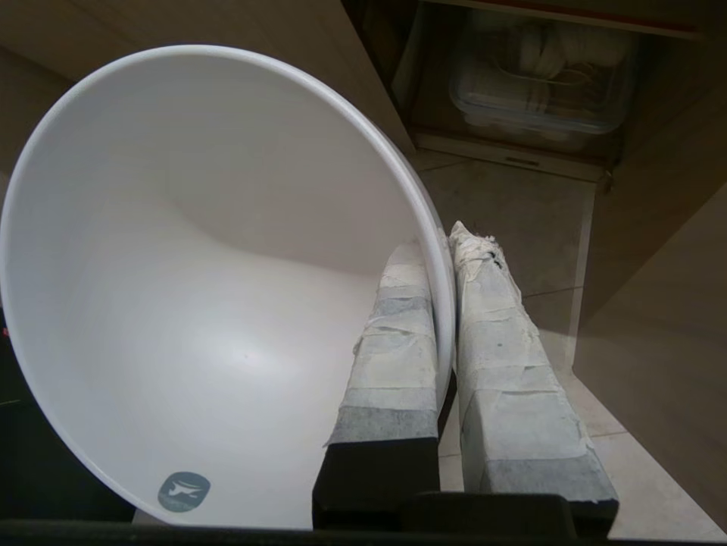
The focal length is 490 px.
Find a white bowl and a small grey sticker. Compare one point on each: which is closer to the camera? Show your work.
White bowl: at (203, 303), depth ~ 16.8 cm
Small grey sticker: at (183, 492), depth ~ 13.7 cm
Compare the depths: 13.7 < 16.8
Answer: small grey sticker
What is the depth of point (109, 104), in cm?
11.8
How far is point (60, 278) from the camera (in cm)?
13.8
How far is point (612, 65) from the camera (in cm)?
84.1
